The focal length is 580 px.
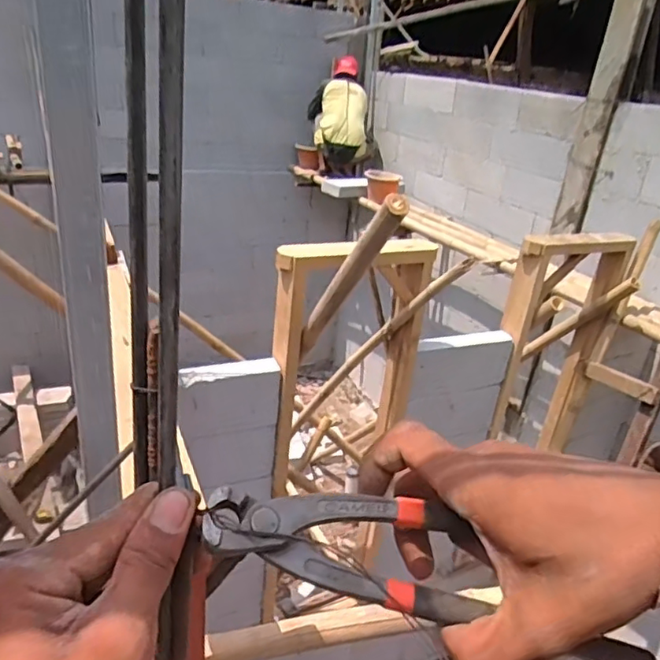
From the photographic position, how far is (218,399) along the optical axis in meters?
1.637

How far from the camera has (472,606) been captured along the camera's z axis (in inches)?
10.26

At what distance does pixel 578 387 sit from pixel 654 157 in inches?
39.39

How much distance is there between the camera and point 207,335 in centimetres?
257.3

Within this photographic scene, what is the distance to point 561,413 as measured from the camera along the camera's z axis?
2392 millimetres

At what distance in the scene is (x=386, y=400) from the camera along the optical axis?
6.478 ft

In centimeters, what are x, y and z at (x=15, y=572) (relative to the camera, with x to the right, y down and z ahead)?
(-11.2, 8.6, 20.7)

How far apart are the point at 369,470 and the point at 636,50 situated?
8.558ft

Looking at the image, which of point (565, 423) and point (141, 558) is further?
point (565, 423)

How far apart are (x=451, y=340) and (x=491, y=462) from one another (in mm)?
1756

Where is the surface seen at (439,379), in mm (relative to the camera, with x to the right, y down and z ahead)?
(388, 174, 2045)

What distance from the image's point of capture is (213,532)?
246mm

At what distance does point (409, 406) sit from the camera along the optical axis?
6.686 feet

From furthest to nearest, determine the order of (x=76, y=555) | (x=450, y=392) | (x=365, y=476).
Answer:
1. (x=450, y=392)
2. (x=365, y=476)
3. (x=76, y=555)

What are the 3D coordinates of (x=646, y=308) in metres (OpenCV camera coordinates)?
(1.224, -0.084, 2.243)

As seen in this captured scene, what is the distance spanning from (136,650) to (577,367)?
230.2 cm

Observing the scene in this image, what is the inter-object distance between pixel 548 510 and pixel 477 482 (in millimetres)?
30

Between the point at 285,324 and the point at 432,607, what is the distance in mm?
1392

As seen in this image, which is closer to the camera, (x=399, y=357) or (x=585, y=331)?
(x=399, y=357)

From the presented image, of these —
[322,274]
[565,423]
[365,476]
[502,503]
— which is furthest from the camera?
[565,423]

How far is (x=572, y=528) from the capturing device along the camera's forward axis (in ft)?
0.788

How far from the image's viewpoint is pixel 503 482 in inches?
9.73
